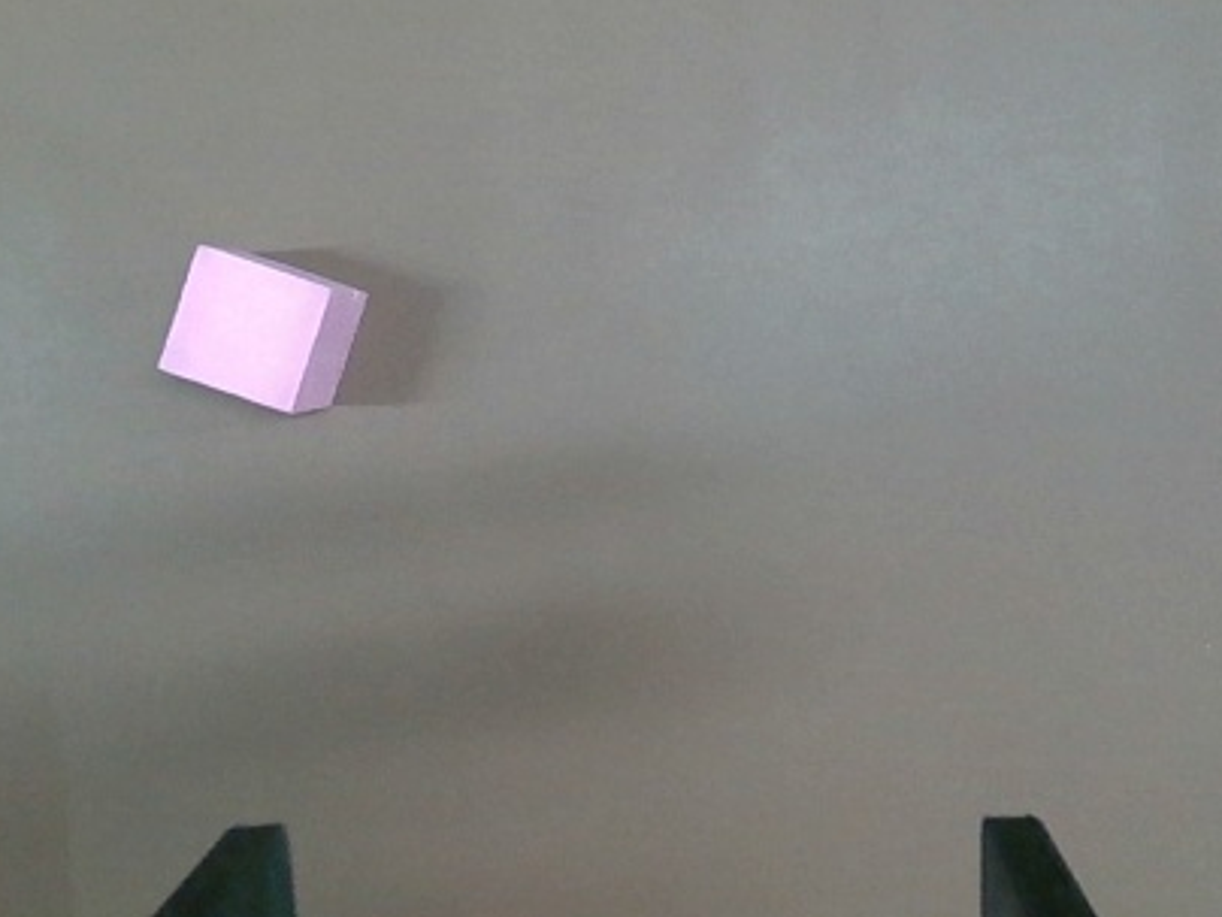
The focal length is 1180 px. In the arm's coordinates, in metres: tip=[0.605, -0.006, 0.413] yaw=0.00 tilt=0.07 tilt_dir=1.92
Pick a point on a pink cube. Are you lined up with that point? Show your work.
Pink cube: at (264, 331)
Spot straight below the gripper: (708, 487)
Error right in the picture ≈ -0.194 m
Error up in the picture ≈ 0.078 m
Picture right, in the arm's axes = (cos(yaw), sin(yaw)) = (cos(0.00), sin(0.00)) = (1.000, 0.000)
Picture up, in the arm's axes = (-sin(yaw), cos(yaw)) = (0.000, 1.000)
Move = error right × picture right + error up × picture up = -0.194 × (1.000, 0.000) + 0.078 × (0.000, 1.000) = (-0.194, 0.078) m
Goal = tip + move = (0.605, -0.006) + (-0.194, 0.078) = (0.411, 0.072) m
Length of the move = √((-0.194)² + 0.078²) = 0.209 m
Lined up (within 0.02 m)? 0.209 ≥ 0.02, so no
